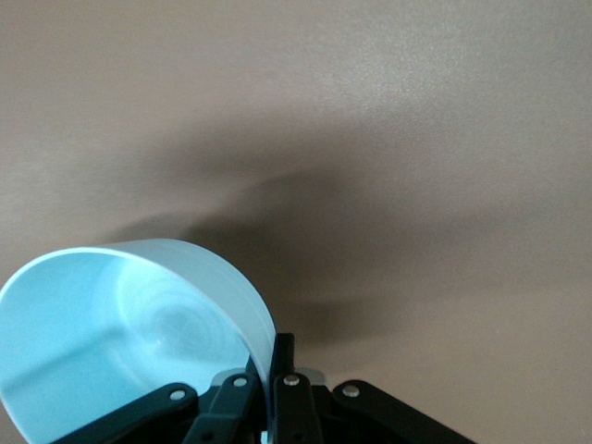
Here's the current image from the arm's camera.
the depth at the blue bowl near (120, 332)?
18.4 centimeters

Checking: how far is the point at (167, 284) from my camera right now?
17.5 centimeters

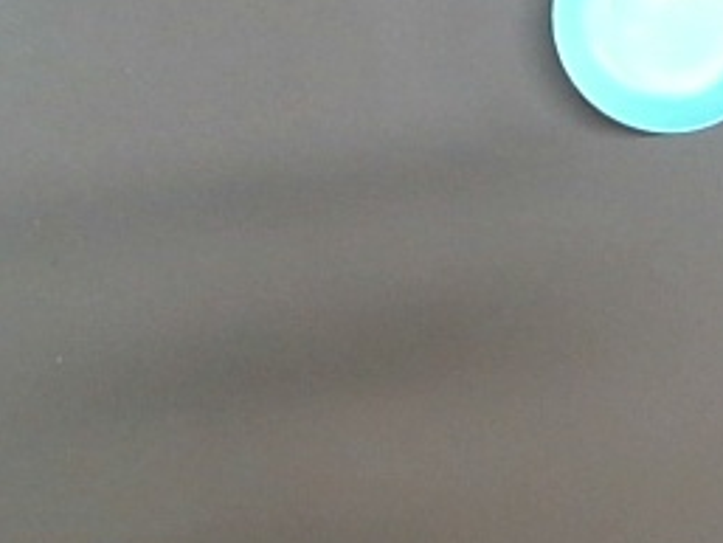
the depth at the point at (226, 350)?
66.8 centimeters

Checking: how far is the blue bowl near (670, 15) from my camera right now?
55.9 centimeters

